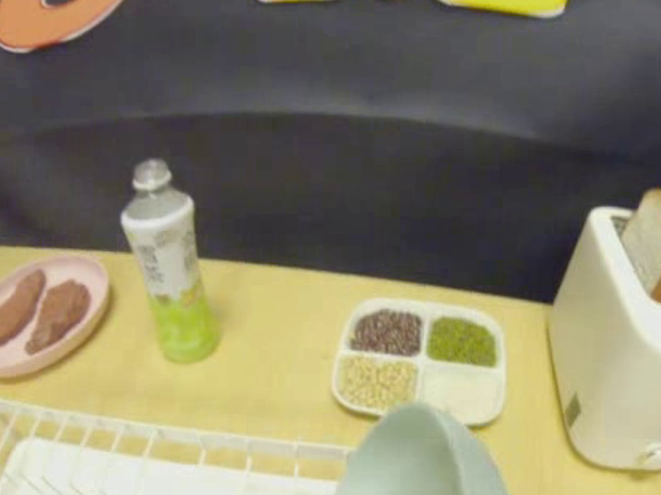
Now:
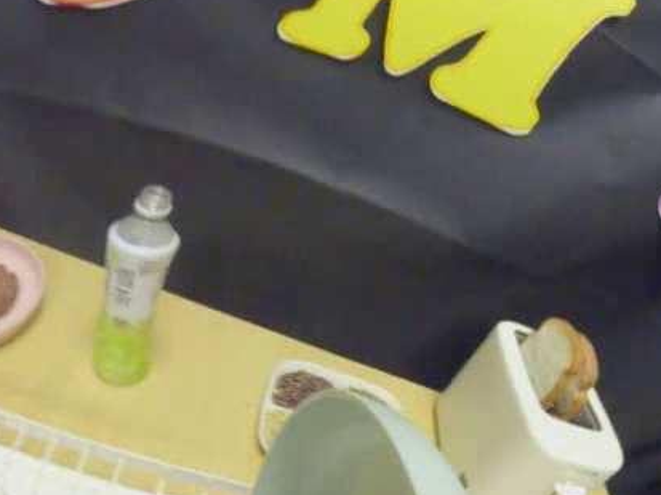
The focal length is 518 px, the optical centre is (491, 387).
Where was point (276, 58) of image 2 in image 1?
[265, 18]
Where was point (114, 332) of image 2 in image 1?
[163, 310]
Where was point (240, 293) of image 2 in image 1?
[309, 246]
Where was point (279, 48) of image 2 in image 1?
[264, 9]
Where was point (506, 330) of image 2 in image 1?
[600, 218]
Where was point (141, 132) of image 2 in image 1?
[167, 124]
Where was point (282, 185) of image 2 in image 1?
[321, 128]
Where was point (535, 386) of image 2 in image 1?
[640, 274]
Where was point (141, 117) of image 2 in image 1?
[156, 112]
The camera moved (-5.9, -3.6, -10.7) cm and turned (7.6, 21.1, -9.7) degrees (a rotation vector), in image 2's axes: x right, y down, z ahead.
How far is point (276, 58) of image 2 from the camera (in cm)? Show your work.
Same point in image 1: (265, 18)
Lens distortion: too large to triangulate
Depth by eye ≈ 44.1 cm
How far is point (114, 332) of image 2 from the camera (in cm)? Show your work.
Same point in image 1: (163, 310)
Lens distortion: too large to triangulate
Depth by eye ≈ 38.7 cm
